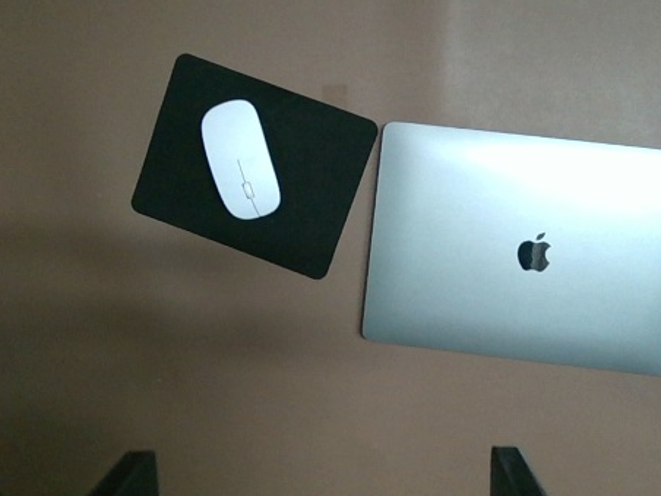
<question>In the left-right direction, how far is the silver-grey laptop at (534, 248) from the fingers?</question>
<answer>right by 6.7 in</answer>
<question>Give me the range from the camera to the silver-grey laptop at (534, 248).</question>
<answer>around 20.9 in</answer>
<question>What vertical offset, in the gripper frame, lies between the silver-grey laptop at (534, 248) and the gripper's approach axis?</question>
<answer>up by 1.1 in</answer>
